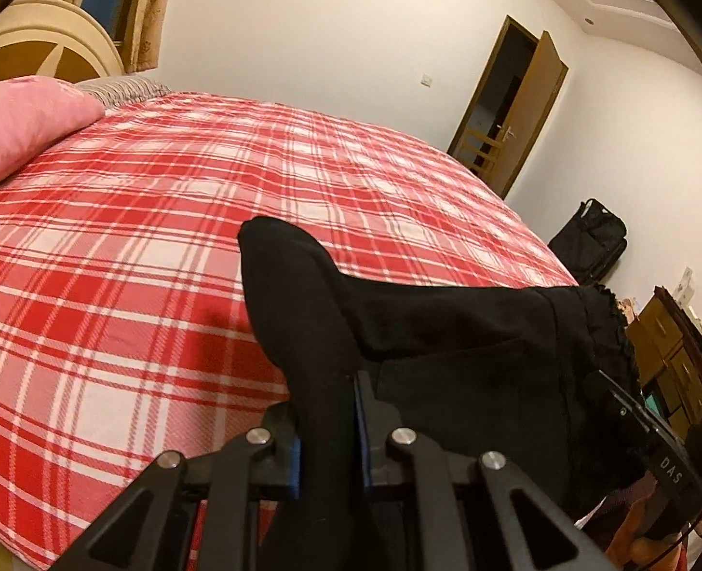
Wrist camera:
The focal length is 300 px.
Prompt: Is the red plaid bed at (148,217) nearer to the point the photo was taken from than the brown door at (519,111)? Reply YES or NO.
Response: YES.

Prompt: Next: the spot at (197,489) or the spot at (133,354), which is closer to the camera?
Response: The spot at (197,489).

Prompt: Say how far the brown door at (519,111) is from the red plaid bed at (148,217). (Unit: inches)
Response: 108.3 inches.

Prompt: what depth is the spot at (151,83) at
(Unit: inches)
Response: 32.5 inches.

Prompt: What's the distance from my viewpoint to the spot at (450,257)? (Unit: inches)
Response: 18.0 inches.

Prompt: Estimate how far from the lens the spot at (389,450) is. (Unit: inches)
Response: 2.9 inches.

